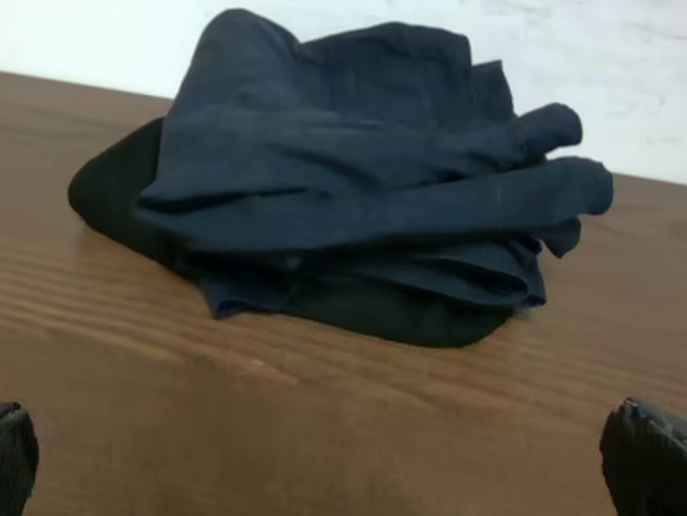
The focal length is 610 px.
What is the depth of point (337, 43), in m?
0.484
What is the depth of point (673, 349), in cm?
38.8
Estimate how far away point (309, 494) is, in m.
0.269
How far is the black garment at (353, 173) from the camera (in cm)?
33.9
